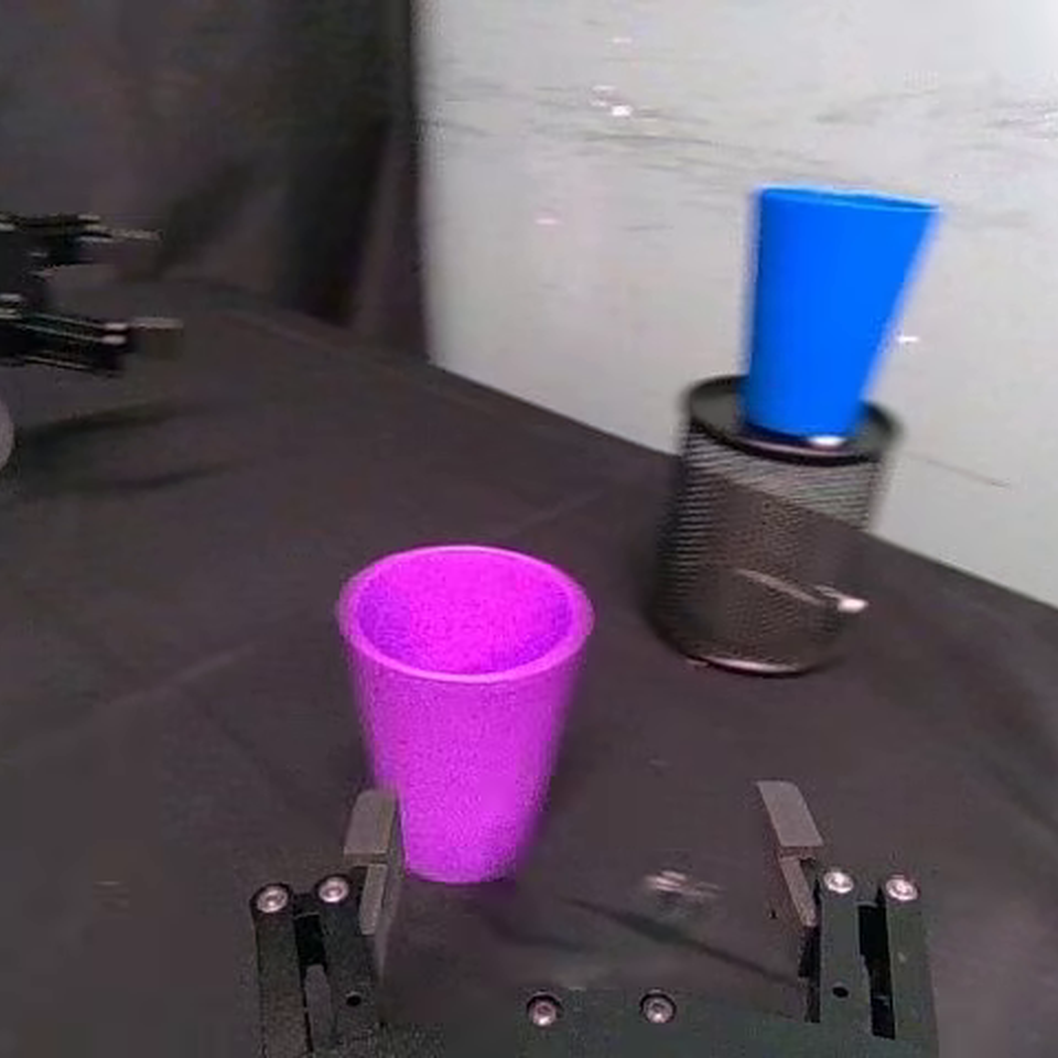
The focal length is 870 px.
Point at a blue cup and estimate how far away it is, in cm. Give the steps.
Location: (829, 309)
Opposite edges: (748, 310), (898, 318)
Size in the image = √((898 - 748)² + (318 - 310)²) = 150 px
Physical size ≈ 5.0 cm
Depth = focal length × physical size / size in the image = 870 × 5.0 / 150 = 29.0 cm
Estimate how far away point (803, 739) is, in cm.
31.3
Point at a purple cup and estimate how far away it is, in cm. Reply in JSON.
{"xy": [466, 706], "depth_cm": 20.5}
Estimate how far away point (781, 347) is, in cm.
30.8
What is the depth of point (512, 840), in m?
0.248
